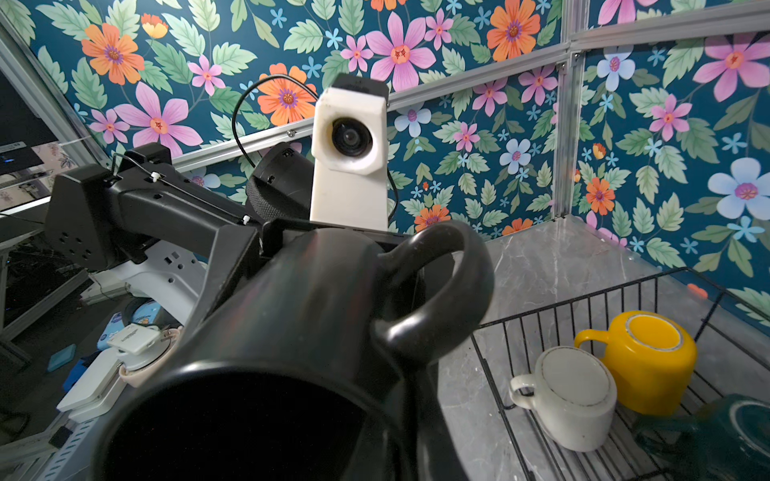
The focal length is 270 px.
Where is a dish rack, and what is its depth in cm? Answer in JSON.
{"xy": [619, 461], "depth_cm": 32.7}
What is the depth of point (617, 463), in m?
0.326
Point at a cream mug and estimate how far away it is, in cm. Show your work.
Pixel: (573, 399)
Edge pixels: (542, 426), (603, 365)
Size in the image = √((603 - 542)² + (426 - 365)²) = 86 px
Actual size ≈ 10.4 cm
Distance from the camera = focal length × actual size / size in the image = 270 × 10.4 / 86 = 32.7 cm
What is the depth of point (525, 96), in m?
0.659
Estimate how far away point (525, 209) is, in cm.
80.4
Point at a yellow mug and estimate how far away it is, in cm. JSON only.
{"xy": [651, 354], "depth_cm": 30.4}
